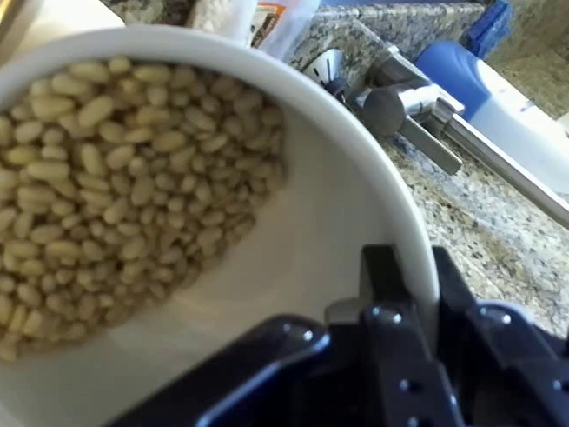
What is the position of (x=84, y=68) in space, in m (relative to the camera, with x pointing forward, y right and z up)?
(0.153, -0.048, 0.035)

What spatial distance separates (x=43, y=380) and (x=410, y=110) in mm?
550

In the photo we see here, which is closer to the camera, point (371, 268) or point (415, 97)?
point (371, 268)

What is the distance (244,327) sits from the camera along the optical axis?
0.199 metres

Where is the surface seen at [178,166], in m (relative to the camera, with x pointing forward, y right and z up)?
(0.174, -0.029, 0.013)

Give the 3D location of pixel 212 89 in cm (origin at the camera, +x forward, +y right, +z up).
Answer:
(16.8, -1.9, 3.3)

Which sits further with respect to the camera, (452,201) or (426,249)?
(452,201)

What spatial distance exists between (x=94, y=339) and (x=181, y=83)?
0.279 feet

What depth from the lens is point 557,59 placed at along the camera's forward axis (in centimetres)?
143.1

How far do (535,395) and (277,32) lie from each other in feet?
1.490

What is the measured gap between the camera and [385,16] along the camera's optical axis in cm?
67.1

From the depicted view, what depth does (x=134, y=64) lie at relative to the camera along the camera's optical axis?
0.157 meters

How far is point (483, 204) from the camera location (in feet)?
2.383

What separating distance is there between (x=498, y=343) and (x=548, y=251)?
659mm

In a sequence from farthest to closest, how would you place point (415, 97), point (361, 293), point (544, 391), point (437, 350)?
point (415, 97) → point (361, 293) → point (437, 350) → point (544, 391)

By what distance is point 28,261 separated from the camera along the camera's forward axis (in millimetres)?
174

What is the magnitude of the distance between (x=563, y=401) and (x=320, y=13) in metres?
0.512

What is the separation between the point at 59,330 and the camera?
0.611 ft

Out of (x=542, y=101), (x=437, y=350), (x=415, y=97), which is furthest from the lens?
(x=542, y=101)

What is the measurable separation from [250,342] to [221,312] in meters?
0.085

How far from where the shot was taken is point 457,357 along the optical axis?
13.2 centimetres

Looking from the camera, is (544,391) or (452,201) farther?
(452,201)

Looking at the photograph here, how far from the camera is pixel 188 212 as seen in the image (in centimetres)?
18.4
